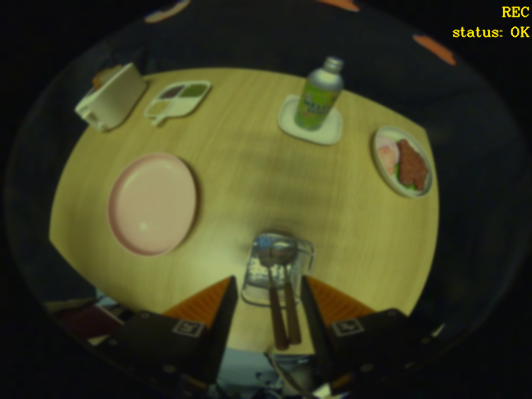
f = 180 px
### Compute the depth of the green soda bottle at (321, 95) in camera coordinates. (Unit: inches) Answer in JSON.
{"answer_in": 9.0}

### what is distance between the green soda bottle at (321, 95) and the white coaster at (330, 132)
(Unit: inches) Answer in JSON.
{"answer_in": 4.8}

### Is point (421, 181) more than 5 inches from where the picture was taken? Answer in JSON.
{"answer": true}

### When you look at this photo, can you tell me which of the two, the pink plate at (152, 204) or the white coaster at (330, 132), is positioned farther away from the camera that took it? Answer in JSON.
{"answer": "white coaster"}

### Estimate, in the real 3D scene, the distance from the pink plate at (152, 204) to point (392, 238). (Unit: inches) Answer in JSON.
{"answer_in": 18.3}

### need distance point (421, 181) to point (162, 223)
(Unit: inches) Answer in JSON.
{"answer_in": 21.3}

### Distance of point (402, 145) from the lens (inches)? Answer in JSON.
{"answer_in": 12.6}

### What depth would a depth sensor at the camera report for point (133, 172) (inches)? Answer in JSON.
{"answer_in": 11.3}

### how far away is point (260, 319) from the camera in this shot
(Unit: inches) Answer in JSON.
{"answer_in": 10.0}

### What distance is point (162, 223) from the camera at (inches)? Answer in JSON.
{"answer_in": 11.0}

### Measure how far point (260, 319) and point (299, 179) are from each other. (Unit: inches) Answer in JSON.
{"answer_in": 11.7}

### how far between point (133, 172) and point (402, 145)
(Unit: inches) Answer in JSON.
{"answer_in": 23.1}

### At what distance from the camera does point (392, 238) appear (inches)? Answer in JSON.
{"answer_in": 11.4}

